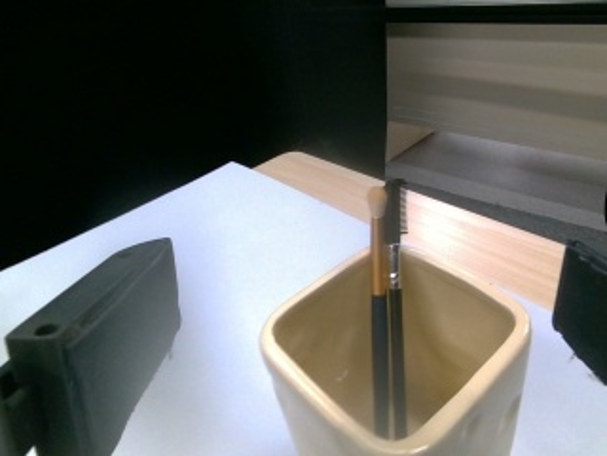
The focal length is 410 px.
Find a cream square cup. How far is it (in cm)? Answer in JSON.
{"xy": [465, 323], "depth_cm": 18.2}
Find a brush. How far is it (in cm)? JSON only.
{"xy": [376, 196], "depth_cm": 18.3}
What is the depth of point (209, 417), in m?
0.26
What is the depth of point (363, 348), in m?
0.22
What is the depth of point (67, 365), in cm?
5.8
